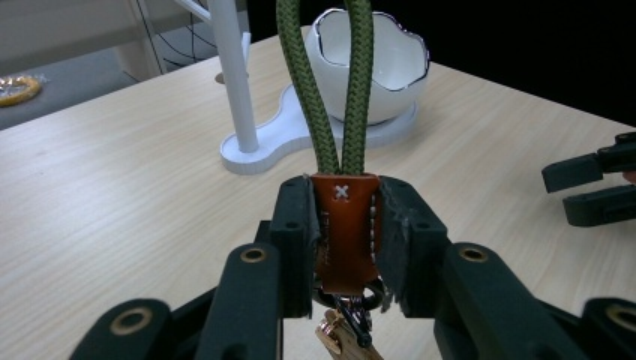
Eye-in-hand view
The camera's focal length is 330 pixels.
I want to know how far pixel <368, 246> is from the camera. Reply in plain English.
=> From the lens, pixel <368, 246> is about 91 mm away.
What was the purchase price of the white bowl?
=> The price of the bowl cannot be determined from the photo.
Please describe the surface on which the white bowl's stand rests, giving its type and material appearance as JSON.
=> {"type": "tabletop", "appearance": "light wood grain"}
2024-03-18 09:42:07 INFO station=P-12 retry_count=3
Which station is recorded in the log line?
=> The station recorded in the log line is P-12.
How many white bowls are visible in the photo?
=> There is one white bowl visible.
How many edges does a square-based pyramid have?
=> Eight edges
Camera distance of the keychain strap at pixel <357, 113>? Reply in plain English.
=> From where the picture was taken, the keychain strap at pixel <357, 113> is about 88 mm away.
